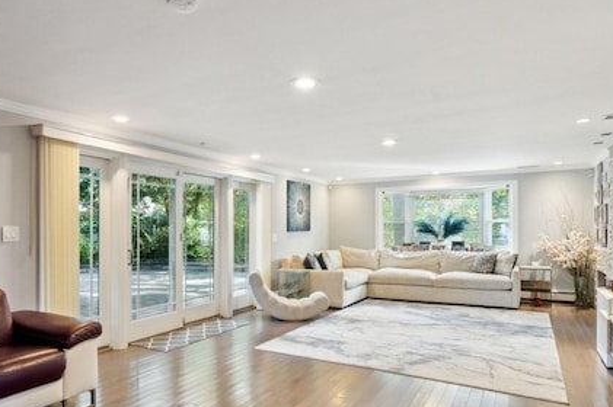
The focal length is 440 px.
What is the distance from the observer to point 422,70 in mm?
3011

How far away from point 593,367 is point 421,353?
1.41 m

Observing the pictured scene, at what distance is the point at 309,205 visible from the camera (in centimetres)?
848

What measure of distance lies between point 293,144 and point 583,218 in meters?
5.16

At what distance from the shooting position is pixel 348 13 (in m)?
2.21

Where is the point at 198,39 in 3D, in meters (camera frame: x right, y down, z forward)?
(-0.59, -0.88, 2.40)

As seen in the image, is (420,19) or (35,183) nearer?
(420,19)

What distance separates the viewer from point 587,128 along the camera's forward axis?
4881 mm

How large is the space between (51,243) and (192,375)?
1659 mm

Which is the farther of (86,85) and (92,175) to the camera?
(92,175)

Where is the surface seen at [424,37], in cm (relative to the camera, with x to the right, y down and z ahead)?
(61, -88, 251)

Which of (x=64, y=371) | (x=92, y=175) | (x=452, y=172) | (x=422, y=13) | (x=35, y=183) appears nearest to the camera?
(x=422, y=13)

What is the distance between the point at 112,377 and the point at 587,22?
12.9ft

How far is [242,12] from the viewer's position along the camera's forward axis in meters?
2.14

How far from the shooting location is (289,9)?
2.14m

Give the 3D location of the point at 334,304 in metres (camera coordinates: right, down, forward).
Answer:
(0.39, 1.53, 6.64)

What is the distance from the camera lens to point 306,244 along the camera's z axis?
329 inches

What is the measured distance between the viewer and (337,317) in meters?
6.01

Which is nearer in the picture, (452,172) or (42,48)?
(42,48)

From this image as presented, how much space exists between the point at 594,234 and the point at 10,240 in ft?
25.9

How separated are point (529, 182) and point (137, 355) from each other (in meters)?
6.88

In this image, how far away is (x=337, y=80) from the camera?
10.3 feet

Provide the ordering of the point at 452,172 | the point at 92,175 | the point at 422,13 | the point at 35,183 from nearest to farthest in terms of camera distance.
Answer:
the point at 422,13 → the point at 35,183 → the point at 92,175 → the point at 452,172
